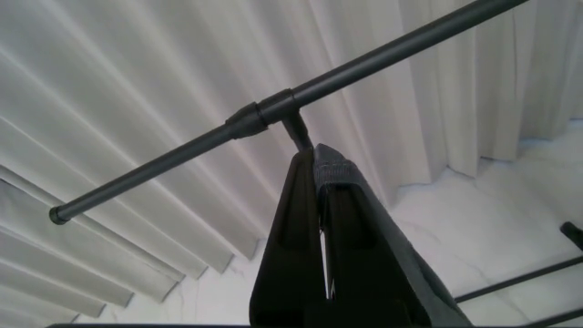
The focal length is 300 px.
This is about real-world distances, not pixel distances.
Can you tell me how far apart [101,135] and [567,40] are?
158.1cm

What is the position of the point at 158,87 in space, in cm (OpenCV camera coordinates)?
(-39.7, -24.1, 89.7)

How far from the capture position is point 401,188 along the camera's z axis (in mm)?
1468

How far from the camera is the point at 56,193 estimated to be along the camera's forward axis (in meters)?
1.087

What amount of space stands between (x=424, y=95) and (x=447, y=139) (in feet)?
1.031

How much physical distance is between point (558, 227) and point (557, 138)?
0.442 meters

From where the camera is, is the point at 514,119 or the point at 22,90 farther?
the point at 514,119

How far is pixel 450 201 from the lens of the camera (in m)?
1.324

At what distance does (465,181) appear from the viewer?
4.429 feet

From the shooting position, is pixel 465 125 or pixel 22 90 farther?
pixel 465 125

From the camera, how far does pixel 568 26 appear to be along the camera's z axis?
94.8 cm

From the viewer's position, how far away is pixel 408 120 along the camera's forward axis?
1152 millimetres

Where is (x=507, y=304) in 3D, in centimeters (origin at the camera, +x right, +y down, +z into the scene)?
(75.4, 47.5, 100.8)

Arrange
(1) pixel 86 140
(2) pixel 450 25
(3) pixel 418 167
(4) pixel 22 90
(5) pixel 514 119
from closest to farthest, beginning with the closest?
(2) pixel 450 25 < (4) pixel 22 90 < (1) pixel 86 140 < (5) pixel 514 119 < (3) pixel 418 167

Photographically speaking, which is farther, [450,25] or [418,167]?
[418,167]

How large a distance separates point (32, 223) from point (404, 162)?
1.596 m

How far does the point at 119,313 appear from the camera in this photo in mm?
1704

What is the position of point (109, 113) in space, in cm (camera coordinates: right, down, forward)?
(-56.1, -16.8, 91.6)

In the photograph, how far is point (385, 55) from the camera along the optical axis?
0.289 m

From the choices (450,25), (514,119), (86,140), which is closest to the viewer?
(450,25)

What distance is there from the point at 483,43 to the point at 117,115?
1199mm

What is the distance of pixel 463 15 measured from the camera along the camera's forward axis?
0.921ft

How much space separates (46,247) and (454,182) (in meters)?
1.839
